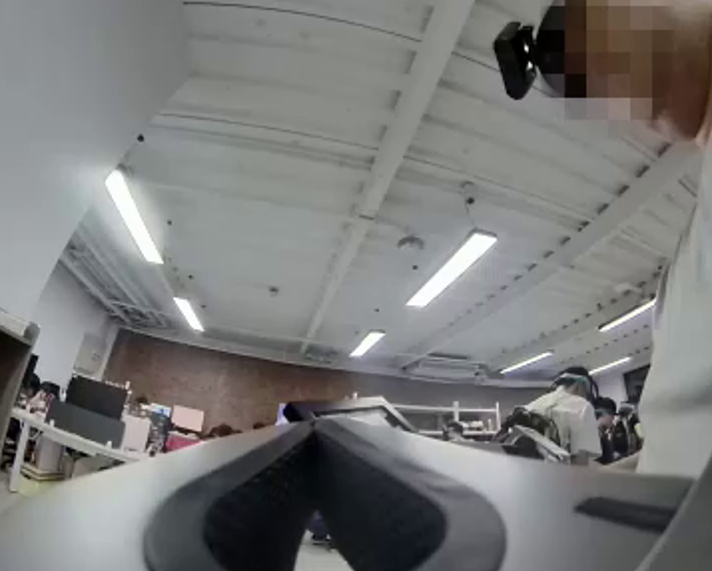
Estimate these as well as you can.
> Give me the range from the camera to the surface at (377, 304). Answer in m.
3.88 m
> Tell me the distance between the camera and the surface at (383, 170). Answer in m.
1.82 m
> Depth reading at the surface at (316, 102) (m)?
1.60 m
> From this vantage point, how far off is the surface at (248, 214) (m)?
2.49 m
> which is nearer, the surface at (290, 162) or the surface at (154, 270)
the surface at (290, 162)
